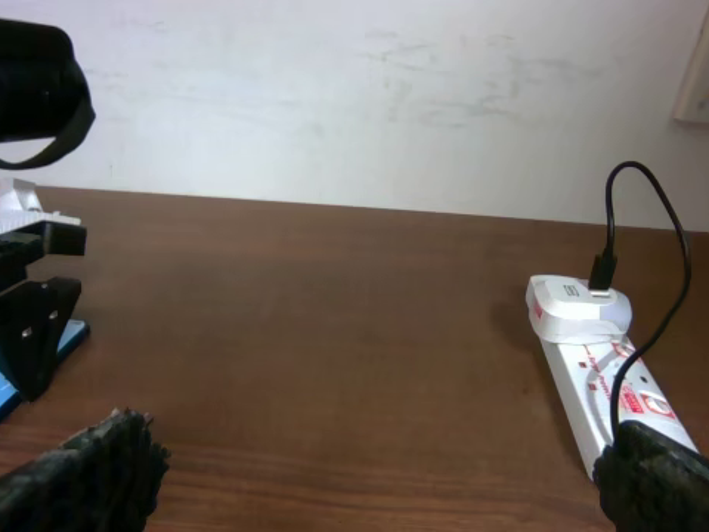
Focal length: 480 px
[INFO] the white adapter at pixel (581, 319) left-right relation to gripper: right
[INFO] forward fingertip travel left to the white adapter at pixel (581, 319) (cm): 22.9
